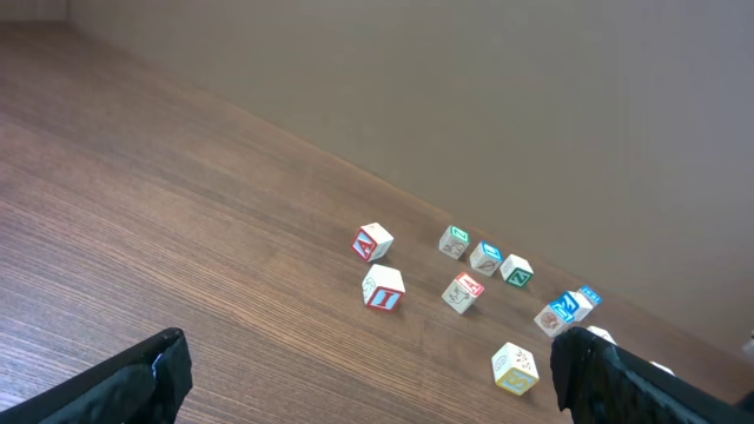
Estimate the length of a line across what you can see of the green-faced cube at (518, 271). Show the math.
Actual size ≈ 4.2 cm
Edge pixels: (502, 264), (531, 278)
Apparent size = √((531 − 502)² + (278 − 264)²) = 32 px
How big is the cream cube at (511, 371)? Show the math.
Actual size ≈ 4.3 cm
Edge pixels: (498, 385), (530, 353)
Apparent size = √((530 − 498)² + (385 − 353)²) = 45 px
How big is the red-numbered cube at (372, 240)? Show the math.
Actual size ≈ 3.9 cm
Edge pixels: (359, 255), (383, 229)
Apparent size = √((383 − 359)² + (255 − 229)²) = 35 px
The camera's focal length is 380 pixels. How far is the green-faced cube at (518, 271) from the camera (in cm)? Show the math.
Distance from the camera = focal length × actual size ÷ apparent size = 380 × 4.2 ÷ 32 = 49.9 cm
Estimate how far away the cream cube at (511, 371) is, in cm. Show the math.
Distance from the camera = focal length × actual size ÷ apparent size = 380 × 4.3 ÷ 45 = 36.3 cm
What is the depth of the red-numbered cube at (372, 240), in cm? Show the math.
Distance from the camera = focal length × actual size ÷ apparent size = 380 × 3.9 ÷ 35 = 42.3 cm
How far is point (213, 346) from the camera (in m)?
0.260
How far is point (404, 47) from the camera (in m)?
0.539
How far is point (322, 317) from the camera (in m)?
0.326
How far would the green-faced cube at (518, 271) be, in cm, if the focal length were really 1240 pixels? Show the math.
Distance from the camera = focal length × actual size ÷ apparent size = 1240 × 4.2 ÷ 32 = 162.8 cm
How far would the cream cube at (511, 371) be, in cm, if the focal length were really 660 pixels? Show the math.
Distance from the camera = focal length × actual size ÷ apparent size = 660 × 4.3 ÷ 45 = 63.1 cm
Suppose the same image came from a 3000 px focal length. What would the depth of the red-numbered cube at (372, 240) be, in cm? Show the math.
Distance from the camera = focal length × actual size ÷ apparent size = 3000 × 3.9 ÷ 35 = 334.3 cm
